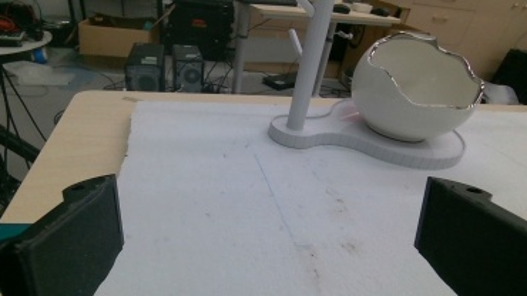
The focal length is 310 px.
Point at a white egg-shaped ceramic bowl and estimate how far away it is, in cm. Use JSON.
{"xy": [416, 87], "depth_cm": 40.1}
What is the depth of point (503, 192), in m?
0.32
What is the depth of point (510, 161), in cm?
38.4
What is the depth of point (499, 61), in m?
2.86
